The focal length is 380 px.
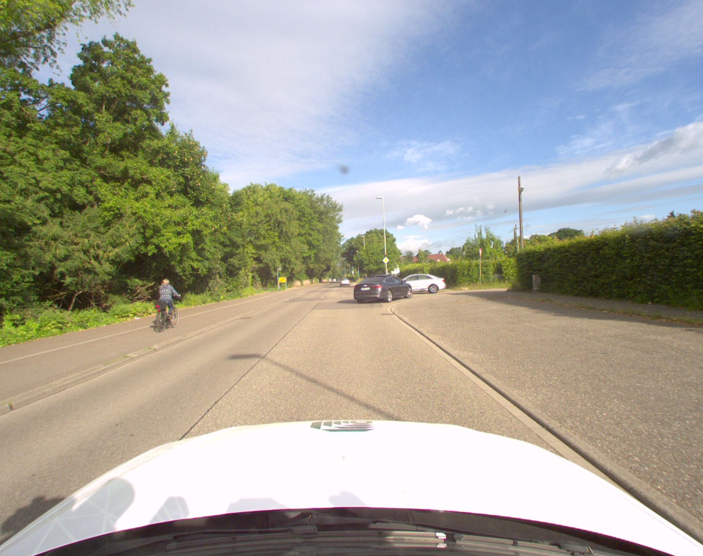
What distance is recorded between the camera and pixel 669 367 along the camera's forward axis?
542 centimetres

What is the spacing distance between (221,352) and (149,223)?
40.2 feet

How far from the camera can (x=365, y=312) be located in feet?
51.6

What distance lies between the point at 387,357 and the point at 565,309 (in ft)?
24.6

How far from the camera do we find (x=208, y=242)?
21.9m

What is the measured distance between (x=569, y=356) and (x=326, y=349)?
4.42m

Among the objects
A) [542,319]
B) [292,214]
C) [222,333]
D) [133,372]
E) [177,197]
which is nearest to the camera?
[133,372]

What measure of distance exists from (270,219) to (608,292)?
1848 inches

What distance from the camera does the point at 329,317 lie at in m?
14.1

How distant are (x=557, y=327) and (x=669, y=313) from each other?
298cm

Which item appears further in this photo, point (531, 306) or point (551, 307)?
point (531, 306)

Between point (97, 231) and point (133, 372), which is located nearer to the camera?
point (133, 372)

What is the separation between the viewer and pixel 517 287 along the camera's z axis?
65.7ft

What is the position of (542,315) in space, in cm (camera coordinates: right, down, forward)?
(543, 104, 1112)

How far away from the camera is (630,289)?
12.0 m

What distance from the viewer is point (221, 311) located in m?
19.3

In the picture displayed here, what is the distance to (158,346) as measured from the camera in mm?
9731

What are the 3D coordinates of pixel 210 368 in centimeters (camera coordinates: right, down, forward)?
(-256, 161, 675)

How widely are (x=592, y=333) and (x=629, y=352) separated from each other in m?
1.76

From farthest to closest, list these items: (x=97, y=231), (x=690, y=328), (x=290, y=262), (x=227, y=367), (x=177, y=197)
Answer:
(x=290, y=262)
(x=177, y=197)
(x=97, y=231)
(x=690, y=328)
(x=227, y=367)

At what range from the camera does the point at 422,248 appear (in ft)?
106

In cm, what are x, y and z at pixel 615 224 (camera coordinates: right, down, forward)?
(949, -192, 1410)

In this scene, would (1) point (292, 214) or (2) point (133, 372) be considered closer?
(2) point (133, 372)
